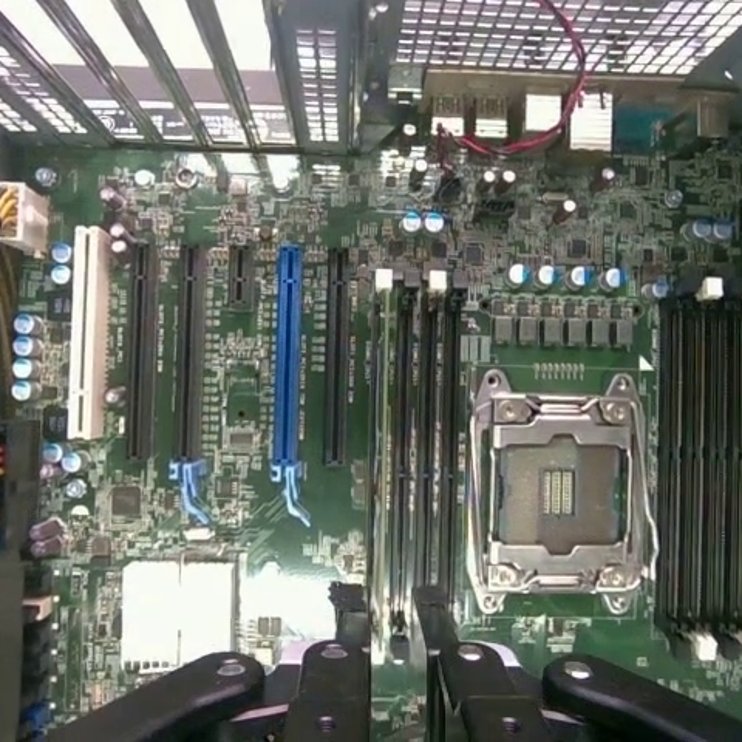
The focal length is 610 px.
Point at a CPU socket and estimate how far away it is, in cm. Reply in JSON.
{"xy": [558, 521], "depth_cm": 26.0}
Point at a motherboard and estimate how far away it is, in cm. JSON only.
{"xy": [390, 371], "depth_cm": 26.2}
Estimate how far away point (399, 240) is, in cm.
26.4
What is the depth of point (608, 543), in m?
0.260
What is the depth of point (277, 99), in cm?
21.8
